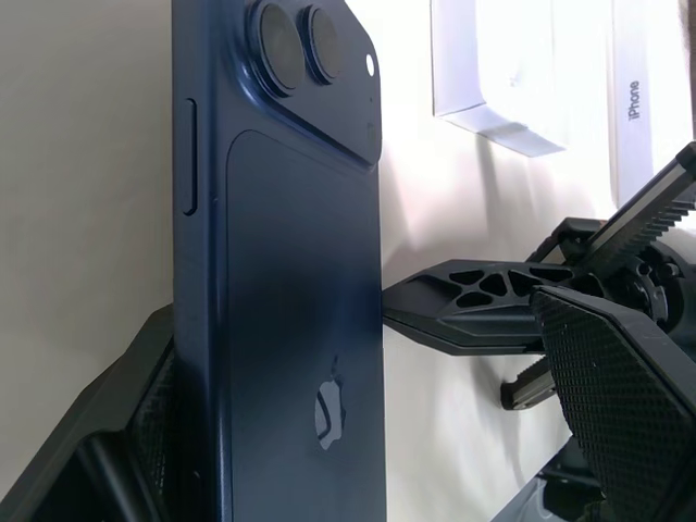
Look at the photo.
Question: Which one is more distant from the lens: the spot at pixel (33, 143) or the spot at pixel (666, 212)?
Answer: the spot at pixel (666, 212)

Question: Let me know the depth of the spot at pixel (262, 81). (Unit: centimetres)
Answer: 7.9 cm

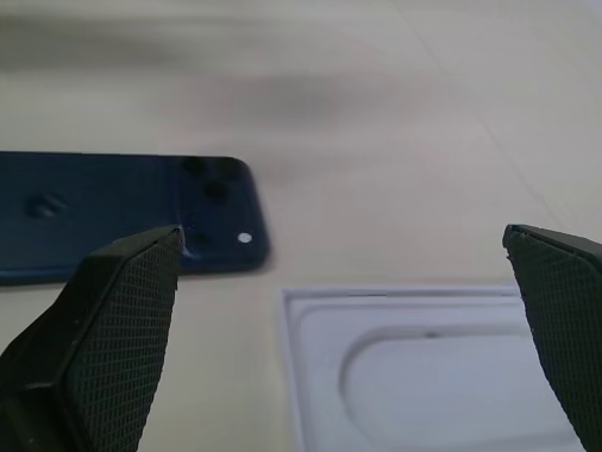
Question: Which one is more distant from the lens: the spot at pixel (89, 341) or the spot at pixel (198, 230)?
Answer: the spot at pixel (198, 230)

Question: Let me know the depth of the spot at pixel (601, 256). (Unit: centimetres)
Answer: 7.4 cm

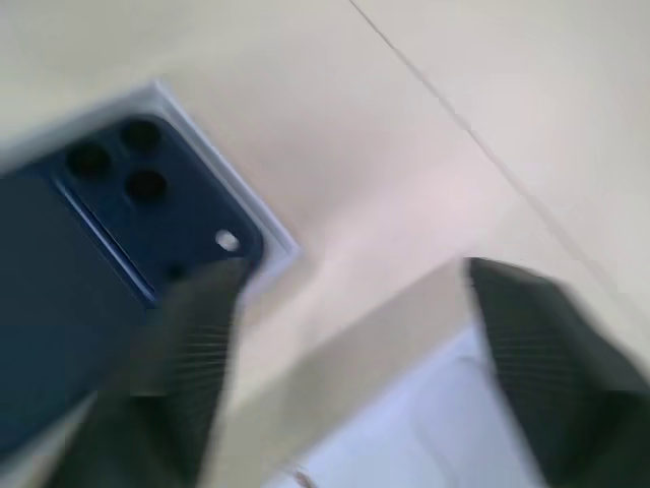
Question: Which one is more distant from the lens: the spot at pixel (112, 205) or the spot at pixel (155, 65)?
Answer: the spot at pixel (155, 65)

Question: Let me know the depth of the spot at pixel (54, 106). (Unit: centimetres)
Answer: 15.3 cm

